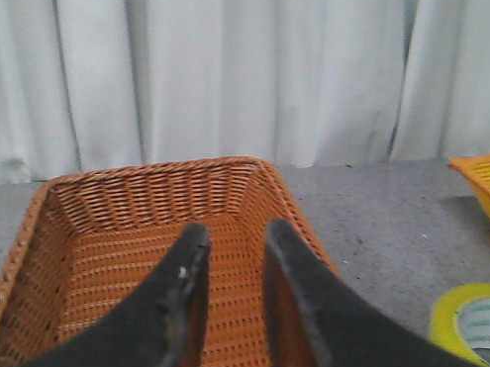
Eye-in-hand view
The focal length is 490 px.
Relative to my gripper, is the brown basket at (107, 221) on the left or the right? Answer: left
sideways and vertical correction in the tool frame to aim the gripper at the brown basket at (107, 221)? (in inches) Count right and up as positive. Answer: [-5, -7]
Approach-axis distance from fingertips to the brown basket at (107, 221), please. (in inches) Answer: 14
